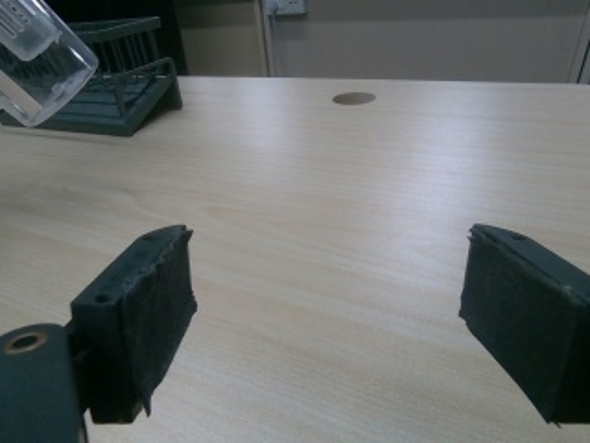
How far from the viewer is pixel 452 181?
11.57 inches

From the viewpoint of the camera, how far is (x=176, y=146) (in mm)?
396

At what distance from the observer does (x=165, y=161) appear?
366 millimetres

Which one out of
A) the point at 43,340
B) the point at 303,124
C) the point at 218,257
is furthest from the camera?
the point at 303,124

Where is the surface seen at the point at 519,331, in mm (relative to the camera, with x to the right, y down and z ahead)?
(44, 21, 79)

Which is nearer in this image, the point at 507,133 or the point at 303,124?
the point at 507,133

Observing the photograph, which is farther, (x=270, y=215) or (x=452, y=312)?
(x=270, y=215)

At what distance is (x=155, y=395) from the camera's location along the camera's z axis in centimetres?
16.5

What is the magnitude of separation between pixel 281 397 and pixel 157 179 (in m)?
0.233

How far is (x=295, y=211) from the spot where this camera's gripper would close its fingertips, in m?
0.164

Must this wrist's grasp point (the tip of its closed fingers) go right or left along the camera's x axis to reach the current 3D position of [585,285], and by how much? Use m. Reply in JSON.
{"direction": "right", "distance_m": 0.042}

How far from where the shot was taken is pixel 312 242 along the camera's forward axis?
0.804 feet

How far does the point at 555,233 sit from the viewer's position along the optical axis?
0.768 ft

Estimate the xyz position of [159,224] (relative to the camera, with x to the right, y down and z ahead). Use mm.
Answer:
(-94, 2, 276)

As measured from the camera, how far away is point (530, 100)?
42.2 centimetres

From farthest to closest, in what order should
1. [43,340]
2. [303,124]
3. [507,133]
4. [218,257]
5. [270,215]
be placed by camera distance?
1. [303,124]
2. [507,133]
3. [270,215]
4. [218,257]
5. [43,340]

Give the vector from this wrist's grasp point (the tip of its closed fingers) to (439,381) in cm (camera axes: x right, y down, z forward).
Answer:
(5.1, 5.8, 4.9)

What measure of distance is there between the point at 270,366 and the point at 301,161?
20.5 centimetres

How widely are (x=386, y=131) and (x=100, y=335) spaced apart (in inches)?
13.92

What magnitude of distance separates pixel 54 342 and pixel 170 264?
27 mm

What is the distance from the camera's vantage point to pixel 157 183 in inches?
12.96

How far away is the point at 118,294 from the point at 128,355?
1.0 cm

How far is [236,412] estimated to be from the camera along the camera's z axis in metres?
0.157

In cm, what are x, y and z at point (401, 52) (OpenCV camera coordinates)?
(41.6, -66.5, 157.7)

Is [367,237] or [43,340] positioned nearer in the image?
[43,340]

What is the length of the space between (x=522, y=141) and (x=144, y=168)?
1.080ft

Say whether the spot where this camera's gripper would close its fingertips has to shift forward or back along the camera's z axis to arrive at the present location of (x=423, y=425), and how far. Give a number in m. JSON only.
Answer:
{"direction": "forward", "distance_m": 0.034}
